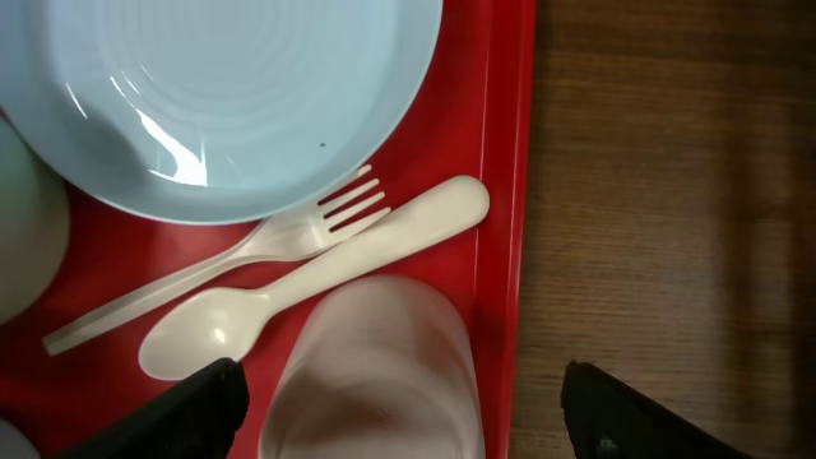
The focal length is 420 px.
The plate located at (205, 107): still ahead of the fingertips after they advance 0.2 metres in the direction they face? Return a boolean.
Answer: false
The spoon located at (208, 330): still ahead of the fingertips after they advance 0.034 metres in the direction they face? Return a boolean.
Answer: true
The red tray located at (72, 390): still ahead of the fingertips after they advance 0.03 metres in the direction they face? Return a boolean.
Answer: true
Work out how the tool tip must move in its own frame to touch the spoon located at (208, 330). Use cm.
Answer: left: 8.3 centimetres, then down: 4.1 centimetres, then forward: 6.8 centimetres
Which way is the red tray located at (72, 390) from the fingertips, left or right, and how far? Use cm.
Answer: left: 14.9 centimetres
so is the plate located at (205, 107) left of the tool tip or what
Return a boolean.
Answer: true
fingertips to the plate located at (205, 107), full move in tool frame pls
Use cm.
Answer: left: 8.8 centimetres, then up: 4.4 centimetres, then forward: 11.4 centimetres
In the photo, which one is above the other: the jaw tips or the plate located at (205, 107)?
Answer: the plate located at (205, 107)
